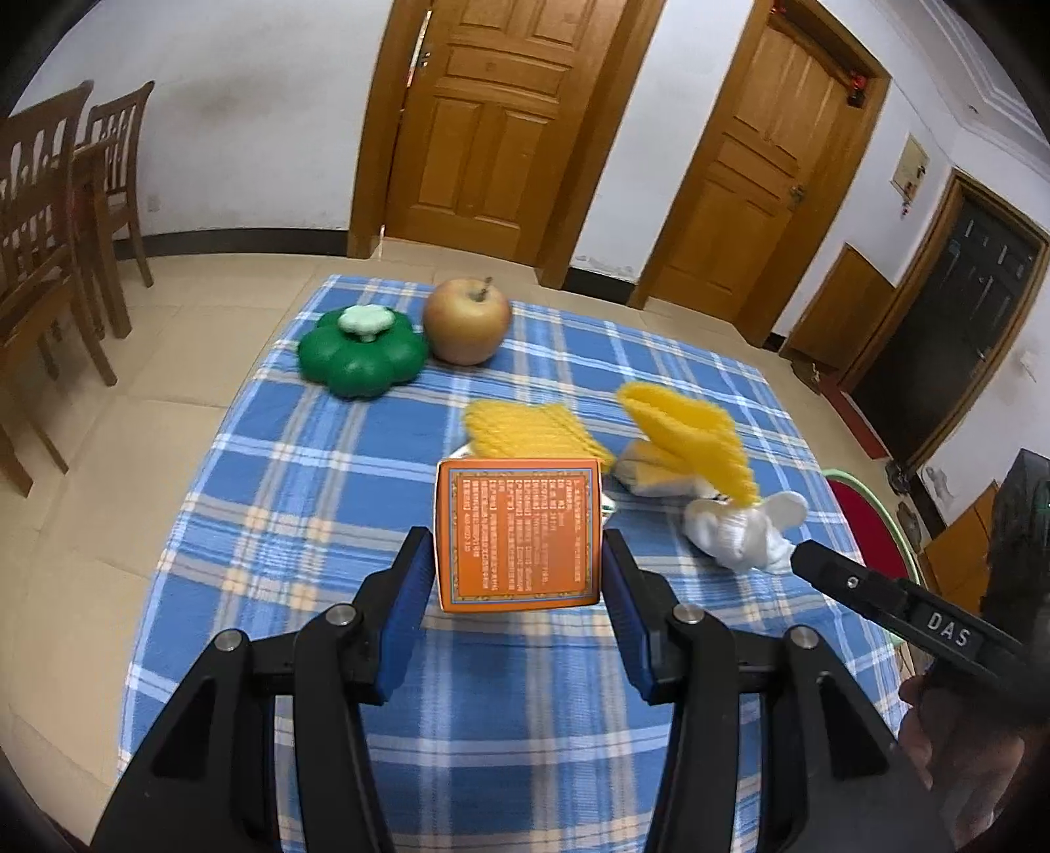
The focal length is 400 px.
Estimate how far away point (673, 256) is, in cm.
189.7
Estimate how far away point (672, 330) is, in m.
1.840
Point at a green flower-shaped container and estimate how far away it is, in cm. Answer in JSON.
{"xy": [361, 350], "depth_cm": 25.3}
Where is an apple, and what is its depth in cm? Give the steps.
Pixel: (468, 322)
Opposite edges: (467, 277), (467, 367)
Span in the image = 367 - 277 = 90 px
Real span ≈ 6.8 cm
Depth = focal length * real span / span in the image = 400 * 6.8 / 90 = 30.2 cm
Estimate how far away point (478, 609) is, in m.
0.102
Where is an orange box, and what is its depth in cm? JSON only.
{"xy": [518, 535], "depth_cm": 10.7}
